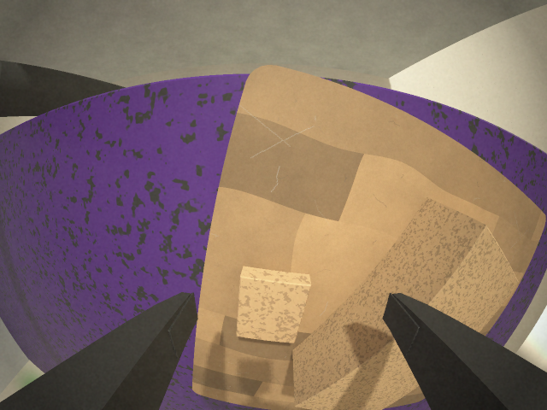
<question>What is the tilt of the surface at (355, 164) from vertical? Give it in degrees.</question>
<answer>90 degrees.</answer>
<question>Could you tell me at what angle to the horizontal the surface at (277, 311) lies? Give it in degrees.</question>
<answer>0 degrees.</answer>
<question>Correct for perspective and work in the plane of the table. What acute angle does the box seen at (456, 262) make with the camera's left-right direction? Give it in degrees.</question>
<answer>58 degrees.</answer>
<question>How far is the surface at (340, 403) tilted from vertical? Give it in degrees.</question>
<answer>90 degrees.</answer>
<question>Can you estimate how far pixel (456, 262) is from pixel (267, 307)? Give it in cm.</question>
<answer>13 centimeters.</answer>
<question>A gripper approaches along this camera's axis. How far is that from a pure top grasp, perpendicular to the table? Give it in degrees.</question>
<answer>15 degrees.</answer>
